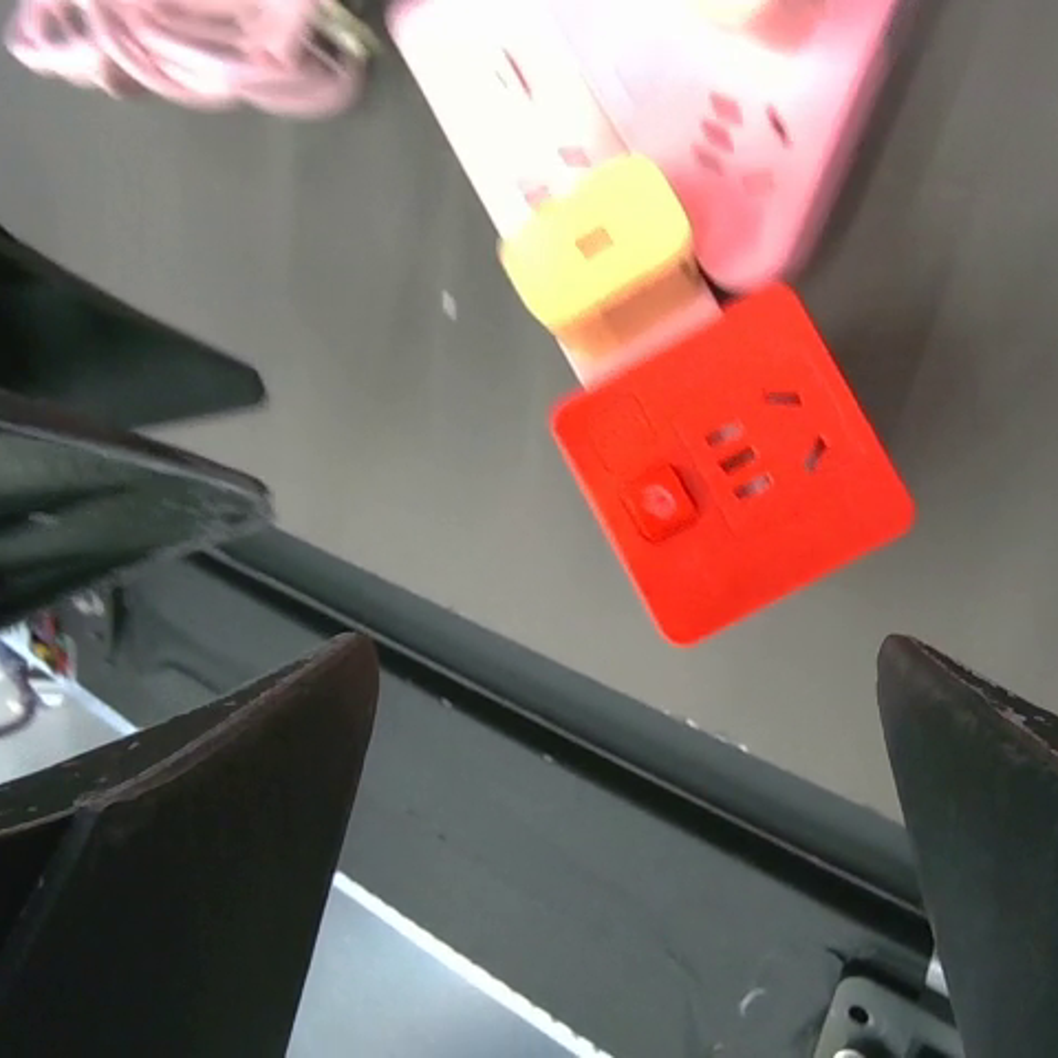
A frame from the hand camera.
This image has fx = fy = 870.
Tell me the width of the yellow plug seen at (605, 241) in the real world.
About 1.1 inches
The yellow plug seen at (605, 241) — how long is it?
About 1.7 inches
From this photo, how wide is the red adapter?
About 2.3 inches
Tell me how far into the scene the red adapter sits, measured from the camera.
About 7.1 inches
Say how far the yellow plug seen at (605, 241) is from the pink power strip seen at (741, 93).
About 2.1 inches
